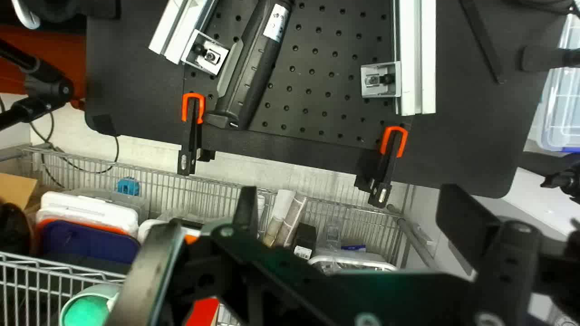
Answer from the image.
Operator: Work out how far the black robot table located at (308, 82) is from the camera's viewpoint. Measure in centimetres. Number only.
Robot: 42.5
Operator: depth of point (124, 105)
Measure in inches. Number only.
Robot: 17.9
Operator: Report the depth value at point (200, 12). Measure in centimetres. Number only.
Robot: 39.3
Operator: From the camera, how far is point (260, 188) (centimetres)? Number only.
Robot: 117.2
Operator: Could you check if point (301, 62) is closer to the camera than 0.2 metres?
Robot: no
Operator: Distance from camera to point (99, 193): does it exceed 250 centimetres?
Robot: no
